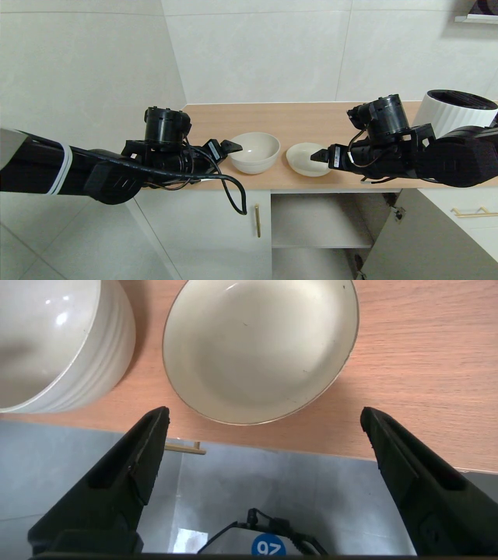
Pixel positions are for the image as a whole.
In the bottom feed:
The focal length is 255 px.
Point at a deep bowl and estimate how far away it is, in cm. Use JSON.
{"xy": [53, 343], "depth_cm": 26.8}
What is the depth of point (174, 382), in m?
0.21
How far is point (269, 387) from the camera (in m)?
0.21
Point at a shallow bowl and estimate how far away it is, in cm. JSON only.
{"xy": [261, 350], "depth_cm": 21.9}
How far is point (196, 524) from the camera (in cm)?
106.8
